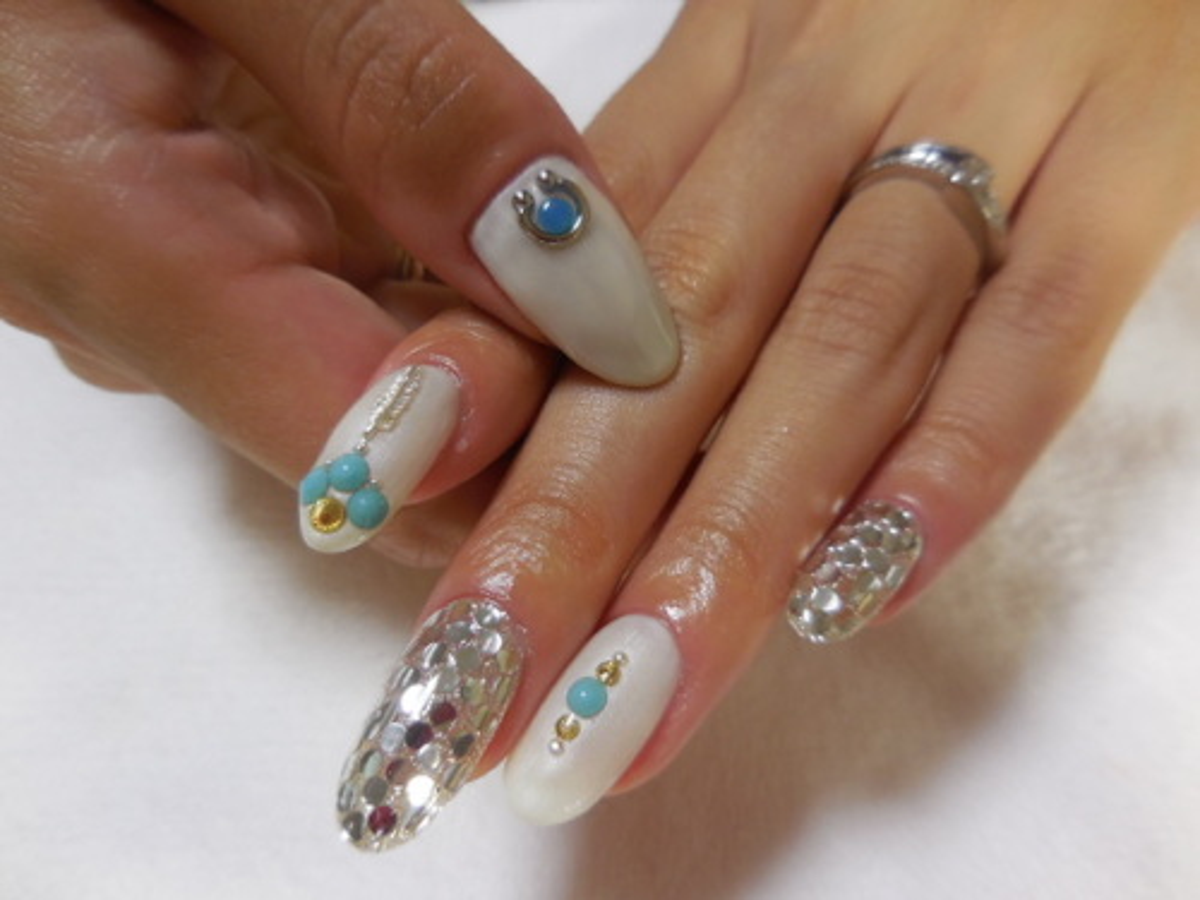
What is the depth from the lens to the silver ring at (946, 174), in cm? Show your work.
Edges: (854, 171), (1006, 252)
True size across the view: about 2.0 cm
Size in the image = sqrt((1006 - 854)^2 + (252 - 171)^2) = 172 px
Focal length: about 870 px
Depth = focal length * true size / size in the image = 870 * 2.0 / 172 = 10.1 cm
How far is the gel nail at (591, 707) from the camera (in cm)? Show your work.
Edges: (662, 619), (528, 820)
True size across the view: about 2.3 cm
Size in the image = sqrt((662 - 528)^2 + (820 - 619)^2) = 242 px
Depth = focal length * true size / size in the image = 870 * 2.3 / 242 = 8.3 cm
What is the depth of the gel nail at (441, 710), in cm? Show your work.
Edges: (495, 602), (366, 851)
True size across the view: about 2.6 cm
Size in the image = sqrt((495 - 366)^2 + (851 - 602)^2) = 280 px
Depth = focal length * true size / size in the image = 870 * 2.6 / 280 = 8.1 cm
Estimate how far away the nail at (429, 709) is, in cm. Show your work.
Edges: (495, 602), (366, 852)
True size across the view: about 2.6 cm
Size in the image = sqrt((495 - 366)^2 + (852 - 602)^2) = 281 px
Depth = focal length * true size / size in the image = 870 * 2.6 / 281 = 8.0 cm
